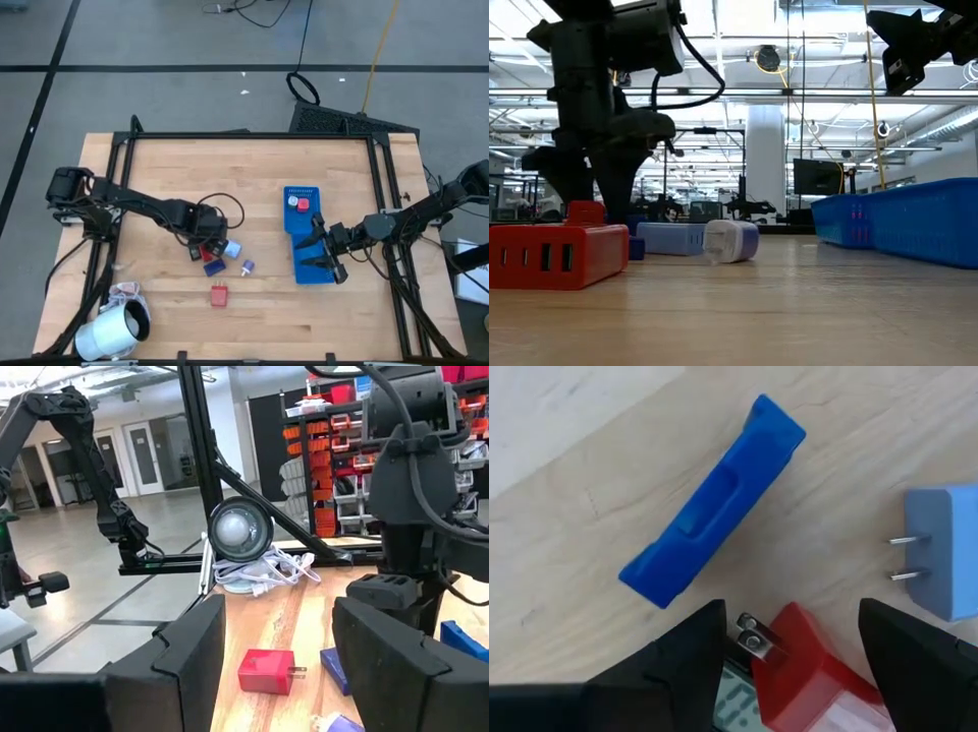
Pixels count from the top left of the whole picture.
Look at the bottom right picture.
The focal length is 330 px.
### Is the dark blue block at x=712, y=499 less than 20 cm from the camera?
Yes

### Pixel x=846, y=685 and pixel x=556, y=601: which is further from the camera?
pixel x=556, y=601

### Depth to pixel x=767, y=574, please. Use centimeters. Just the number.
12.6

